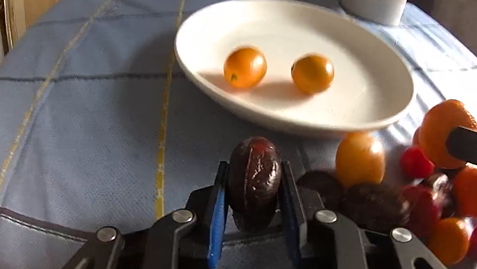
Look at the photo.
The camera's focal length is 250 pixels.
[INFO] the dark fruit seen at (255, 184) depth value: 0.098 meters
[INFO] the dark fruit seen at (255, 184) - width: 0.022 meters
